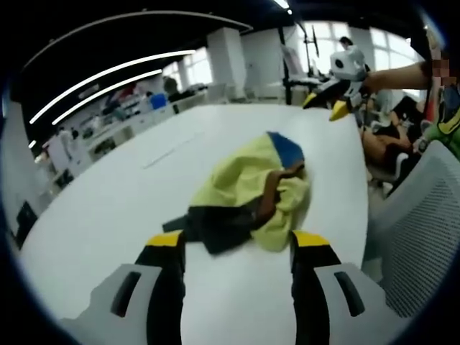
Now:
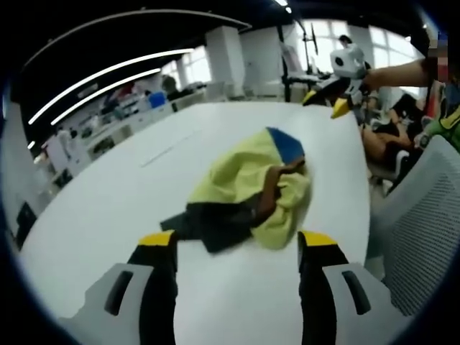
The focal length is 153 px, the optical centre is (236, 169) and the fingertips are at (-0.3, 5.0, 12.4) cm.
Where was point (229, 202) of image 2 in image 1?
[230, 205]
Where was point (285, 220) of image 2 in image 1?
[285, 223]
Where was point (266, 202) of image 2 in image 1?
[266, 205]
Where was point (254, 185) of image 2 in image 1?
[254, 188]
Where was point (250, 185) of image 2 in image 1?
[251, 189]
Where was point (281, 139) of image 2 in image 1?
[281, 143]
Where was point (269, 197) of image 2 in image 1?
[269, 200]
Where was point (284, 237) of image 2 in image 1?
[284, 239]
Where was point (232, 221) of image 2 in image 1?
[233, 224]
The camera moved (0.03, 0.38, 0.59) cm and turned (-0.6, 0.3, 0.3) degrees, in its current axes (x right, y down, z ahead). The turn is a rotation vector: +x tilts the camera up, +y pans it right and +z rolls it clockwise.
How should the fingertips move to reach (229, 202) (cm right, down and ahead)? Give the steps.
Match in image 1: (230, 205)
Lens distortion: small
Corrected for the turn = (230, 205) rotated by (0.6, -0.3, -0.3) degrees = (229, 203)
Disparity in y = 203 - 202 = 1 px, too small to triangulate
Depth ≈ 19.8 cm
Right of the camera = (x - centre x) * depth / focal length = (229 - 236) * 19.8 / 153 = -0.9 cm
Down from the camera = (y - centre y) * depth / focal length = (202 - 169) * 19.8 / 153 = 4.3 cm
Offset = (right, down, depth) - fingertips = (-0.9, 4.3, 19.8) - (-0.3, 5.0, 12.4) = (-0.6, -0.7, 7.4) cm
If I closed now, would that point be between the fingertips? no
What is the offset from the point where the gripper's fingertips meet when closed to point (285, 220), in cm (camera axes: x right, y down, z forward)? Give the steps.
Match in image 1: (285, 223)
Lens distortion: small
Corrected for the turn = (285, 223) rotated by (0.6, -0.3, -0.3) degrees = (284, 221)
Disparity in x = 284 - 285 = -1 px, too small to triangulate
Depth ≈ 17.9 cm
Right of the camera ≈ 6.3 cm
Down from the camera ≈ 6.5 cm
Offset = (right, down, depth) - fingertips = (6.3, 6.5, 17.9) - (-0.3, 5.0, 12.4) = (6.6, 1.5, 5.5) cm
If I closed now, would that point be between the fingertips? no
